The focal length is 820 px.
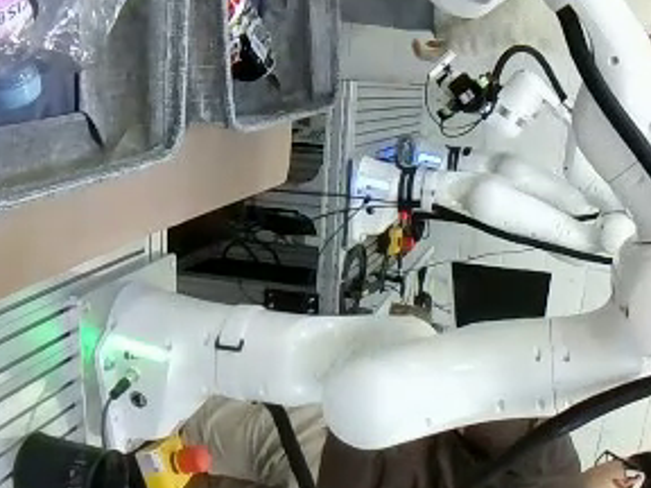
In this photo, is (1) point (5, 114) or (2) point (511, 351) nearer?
(1) point (5, 114)

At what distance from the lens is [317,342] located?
928mm

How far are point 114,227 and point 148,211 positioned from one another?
5.8cm

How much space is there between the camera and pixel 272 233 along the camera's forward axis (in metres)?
2.36

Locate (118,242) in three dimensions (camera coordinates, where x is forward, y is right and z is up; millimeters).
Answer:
(713, -183, 4)

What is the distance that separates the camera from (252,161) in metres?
0.98

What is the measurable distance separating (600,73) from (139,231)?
0.45m

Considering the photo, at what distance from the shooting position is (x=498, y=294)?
285.0cm

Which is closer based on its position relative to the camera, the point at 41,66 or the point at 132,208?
the point at 41,66

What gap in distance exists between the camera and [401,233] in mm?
2493

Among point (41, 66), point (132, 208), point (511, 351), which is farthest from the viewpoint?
point (511, 351)

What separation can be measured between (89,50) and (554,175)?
1.87 metres

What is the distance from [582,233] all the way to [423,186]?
1.402 ft

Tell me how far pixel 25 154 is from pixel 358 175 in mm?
1600

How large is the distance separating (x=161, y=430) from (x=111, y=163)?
0.52 metres

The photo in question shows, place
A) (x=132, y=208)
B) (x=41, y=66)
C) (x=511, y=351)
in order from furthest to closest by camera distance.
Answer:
(x=511, y=351)
(x=132, y=208)
(x=41, y=66)

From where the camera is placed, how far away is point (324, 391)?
88.3cm

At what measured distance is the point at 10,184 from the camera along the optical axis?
19.76 inches

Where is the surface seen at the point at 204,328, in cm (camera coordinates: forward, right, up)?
(94.9, -14.2, -9.8)

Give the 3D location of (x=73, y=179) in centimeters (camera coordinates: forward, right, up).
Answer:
(50.8, -16.1, 4.4)

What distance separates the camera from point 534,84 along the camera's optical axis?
190.9 centimetres

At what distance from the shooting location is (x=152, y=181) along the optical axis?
2.477ft
